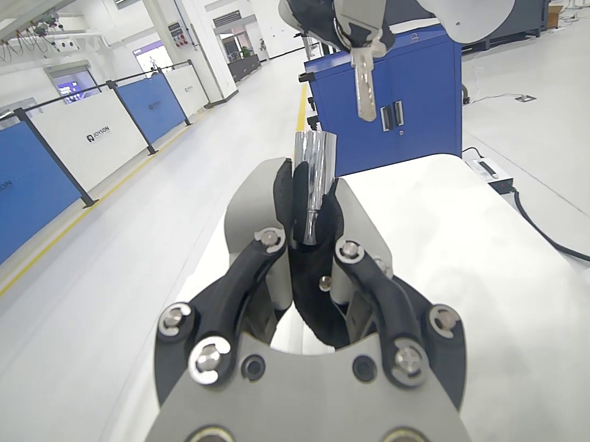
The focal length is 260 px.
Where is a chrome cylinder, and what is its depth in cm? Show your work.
Position in the image: (314, 148)
Opposite edges: (311, 244), (316, 130)
Apparent size = √((316 − 311)² + (244 − 130)²) = 114 px
Real size ≈ 5.0 cm
Distance from the camera = focal length × real size / apparent size = 260 × 5.0 / 114 = 11.4 cm
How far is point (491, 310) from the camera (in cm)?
30.2
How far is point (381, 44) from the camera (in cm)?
12.2
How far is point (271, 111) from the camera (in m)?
4.109
